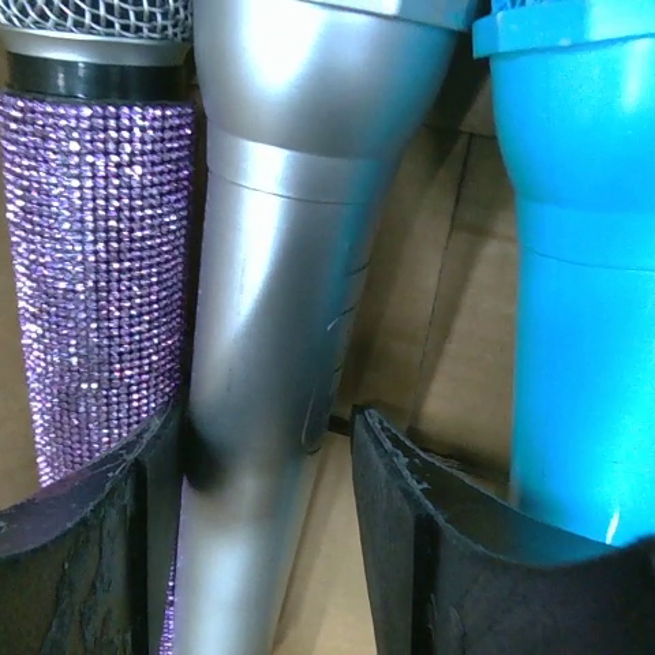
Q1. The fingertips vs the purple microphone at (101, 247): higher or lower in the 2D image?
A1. Lower

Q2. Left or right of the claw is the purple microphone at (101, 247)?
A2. Left

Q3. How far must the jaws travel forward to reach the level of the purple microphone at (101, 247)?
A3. 1.1 cm

